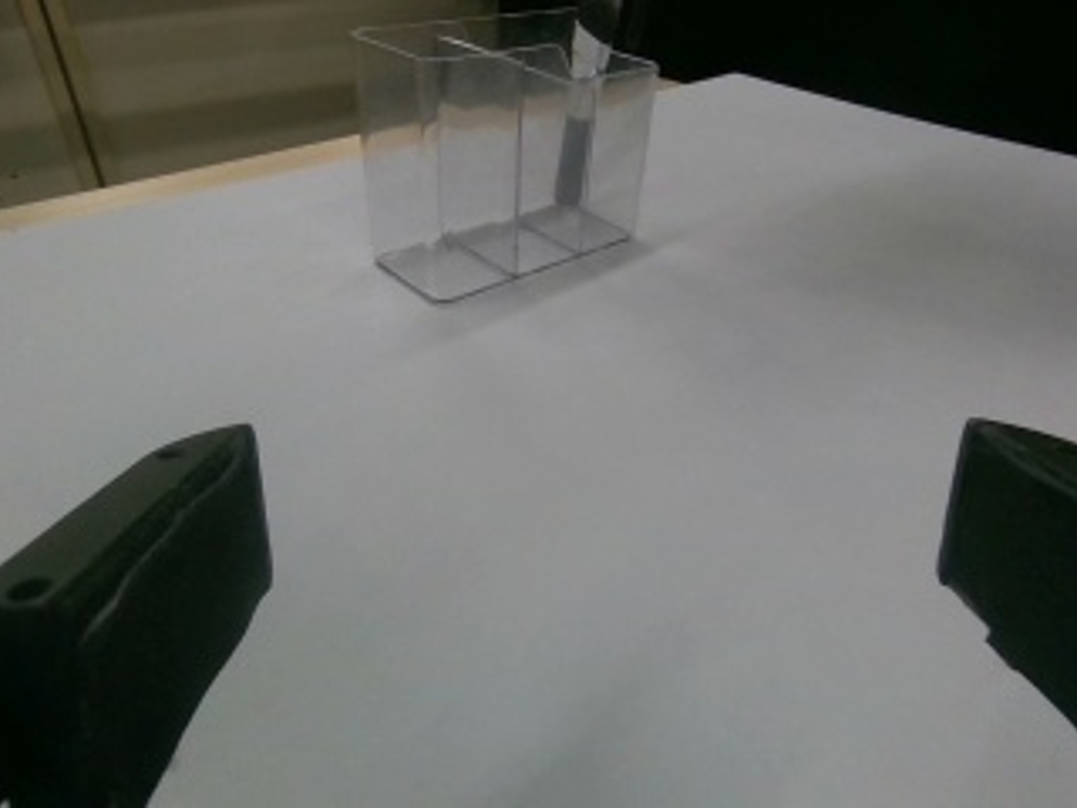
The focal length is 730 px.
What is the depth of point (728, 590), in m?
0.201
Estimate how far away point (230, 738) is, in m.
0.162
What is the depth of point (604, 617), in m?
0.192
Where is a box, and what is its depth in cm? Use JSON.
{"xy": [509, 153], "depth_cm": 29.9}
